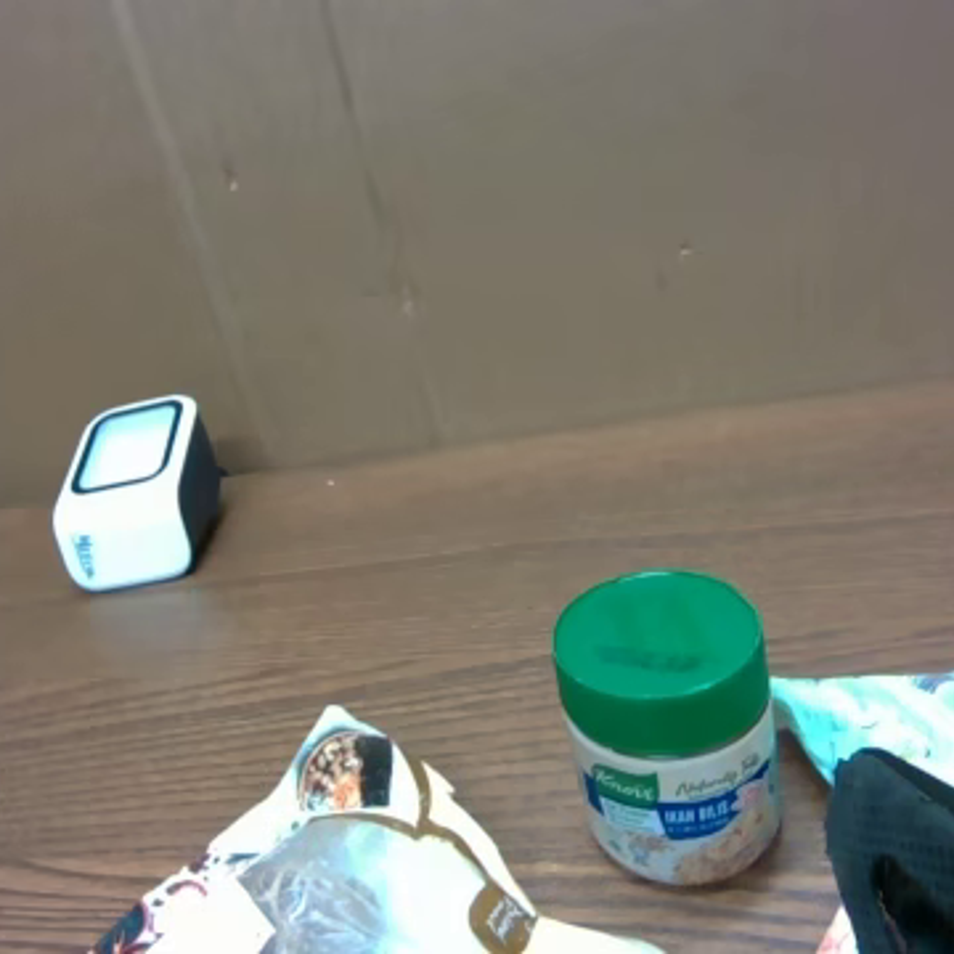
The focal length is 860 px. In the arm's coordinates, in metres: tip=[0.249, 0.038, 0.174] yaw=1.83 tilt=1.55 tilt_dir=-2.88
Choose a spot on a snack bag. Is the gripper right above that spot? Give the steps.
Snack bag: pixel (356, 870)
Going straight down, the gripper lands: below the image
Gap right in the image ≈ -0.062 m
Gap up in the image ≈ 0.127 m
Image right, in the arm's axes = (cos(yaw), sin(yaw)) = (cos(1.83), sin(1.83)) = (-0.256, 0.967)
Image up, in the arm's axes = (-sin(yaw), cos(yaw)) = (-0.967, -0.256)
Move = gap right · image right + gap up · image up = -0.062 · (-0.256, 0.967) + 0.127 · (-0.967, -0.256) = (-0.107, -0.092) m
New position = tip + move = (0.249, 0.038) + (-0.107, -0.092) = (0.142, -0.054) m
Length of the move = √((-0.107)² + (-0.092)²) = 0.141 m
Lined up (within 0.02 m)? 0.141 ≥ 0.02, so no
